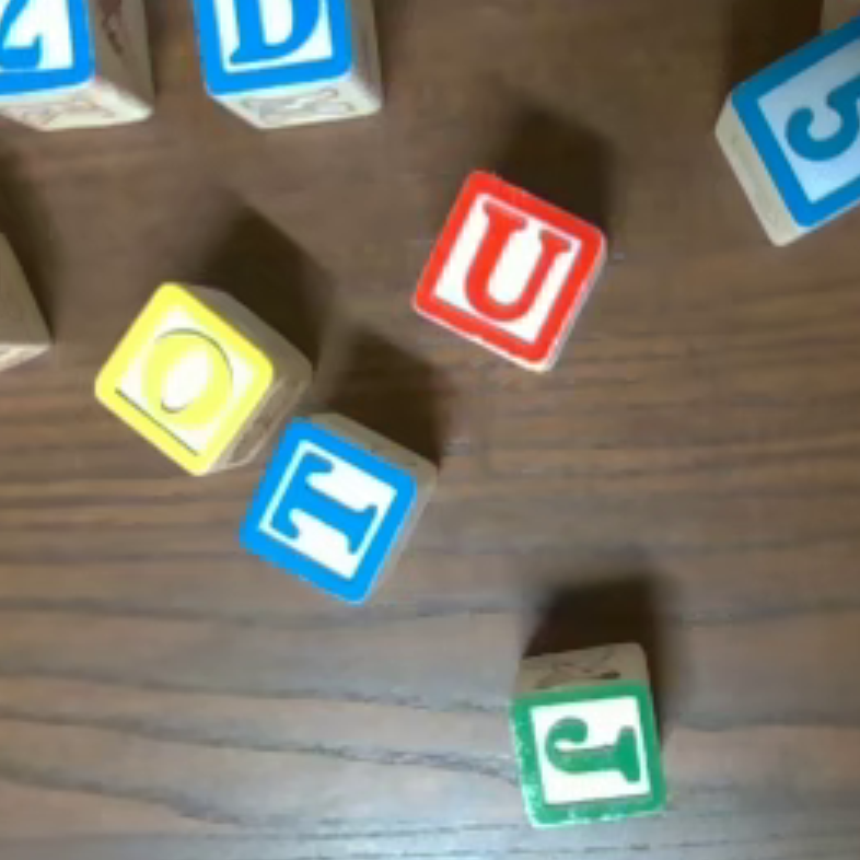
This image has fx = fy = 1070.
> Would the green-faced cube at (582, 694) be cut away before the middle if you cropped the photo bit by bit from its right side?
Yes
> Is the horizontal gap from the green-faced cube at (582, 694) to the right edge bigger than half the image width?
No
